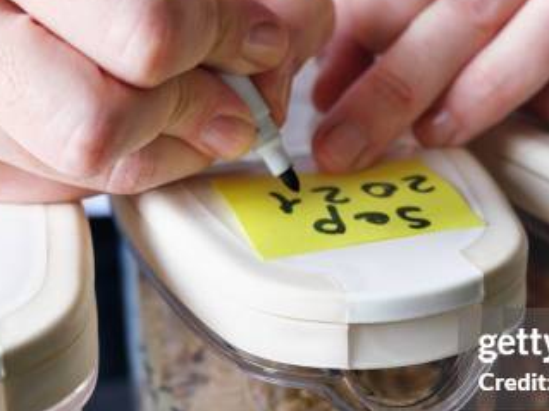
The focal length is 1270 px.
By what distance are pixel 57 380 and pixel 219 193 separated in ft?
0.42

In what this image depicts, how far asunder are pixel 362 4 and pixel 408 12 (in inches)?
1.0

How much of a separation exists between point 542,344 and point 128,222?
20 centimetres

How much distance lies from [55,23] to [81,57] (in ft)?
0.05

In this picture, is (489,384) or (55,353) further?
(489,384)

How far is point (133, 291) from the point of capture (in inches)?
27.8

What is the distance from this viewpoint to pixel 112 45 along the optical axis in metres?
0.48

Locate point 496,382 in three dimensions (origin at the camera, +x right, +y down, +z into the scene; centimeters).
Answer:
(10, 8, 56)

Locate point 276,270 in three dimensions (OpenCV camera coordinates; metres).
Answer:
(0.00, 0.03, 0.50)

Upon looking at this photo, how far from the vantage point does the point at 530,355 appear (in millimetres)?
552

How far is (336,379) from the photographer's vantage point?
1.73 feet

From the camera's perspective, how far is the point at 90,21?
18.9 inches

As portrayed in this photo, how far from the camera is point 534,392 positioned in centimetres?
57

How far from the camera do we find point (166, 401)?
639mm

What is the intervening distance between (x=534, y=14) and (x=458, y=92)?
5 cm

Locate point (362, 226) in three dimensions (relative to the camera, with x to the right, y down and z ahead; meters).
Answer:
(0.04, 0.01, 0.54)

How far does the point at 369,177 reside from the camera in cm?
59

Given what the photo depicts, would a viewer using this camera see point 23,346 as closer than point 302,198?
Yes

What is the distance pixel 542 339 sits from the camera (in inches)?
21.9

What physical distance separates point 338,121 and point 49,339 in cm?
19

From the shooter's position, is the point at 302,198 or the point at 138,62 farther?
the point at 302,198
